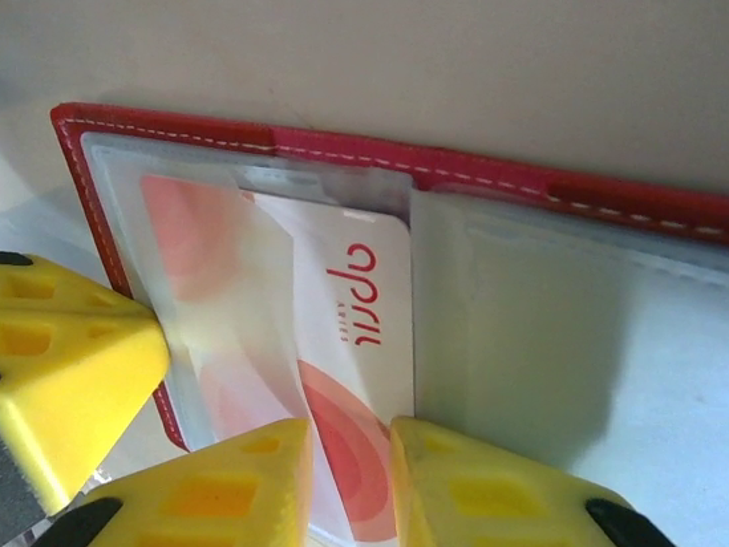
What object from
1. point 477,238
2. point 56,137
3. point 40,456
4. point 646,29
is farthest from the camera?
point 56,137

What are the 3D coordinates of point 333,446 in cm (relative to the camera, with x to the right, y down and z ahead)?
(-0.7, 3.6, 11.0)

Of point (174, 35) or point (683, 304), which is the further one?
point (174, 35)

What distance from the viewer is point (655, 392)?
0.067 meters

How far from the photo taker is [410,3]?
0.060 m

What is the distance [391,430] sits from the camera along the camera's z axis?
0.310 feet

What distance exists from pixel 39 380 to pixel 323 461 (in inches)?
2.33

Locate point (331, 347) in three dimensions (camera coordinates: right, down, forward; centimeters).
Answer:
(-0.6, 1.3, 9.5)

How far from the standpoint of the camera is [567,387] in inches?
2.87

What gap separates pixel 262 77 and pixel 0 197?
0.407 ft

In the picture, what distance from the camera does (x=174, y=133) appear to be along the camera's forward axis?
0.090 meters

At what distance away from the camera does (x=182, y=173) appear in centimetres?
9.1

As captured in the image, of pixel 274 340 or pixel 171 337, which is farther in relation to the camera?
pixel 171 337

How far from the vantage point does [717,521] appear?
0.232 ft

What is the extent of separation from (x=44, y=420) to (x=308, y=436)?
0.051m

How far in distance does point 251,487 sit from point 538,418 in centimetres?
4.2

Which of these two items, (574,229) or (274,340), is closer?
(574,229)

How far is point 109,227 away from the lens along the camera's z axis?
0.370 feet

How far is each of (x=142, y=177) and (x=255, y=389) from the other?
0.051 meters

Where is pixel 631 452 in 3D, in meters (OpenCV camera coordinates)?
(0.037, 0.024, 0.073)

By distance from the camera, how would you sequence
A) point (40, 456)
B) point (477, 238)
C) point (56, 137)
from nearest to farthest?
point (477, 238)
point (40, 456)
point (56, 137)

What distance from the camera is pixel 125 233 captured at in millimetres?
110
